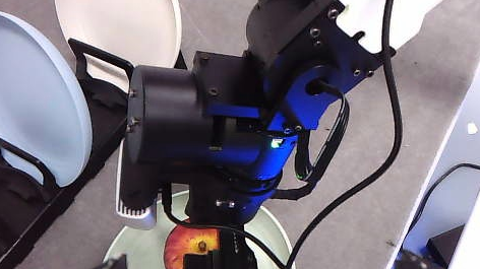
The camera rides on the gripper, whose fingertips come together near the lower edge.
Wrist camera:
**Question:** Would the gripper still be short of the apple after advancing 0.11 meters in the direction it points?
**Answer:** Yes

**Question:** Is the apple to your left, gripper-wise?
**Answer:** Yes

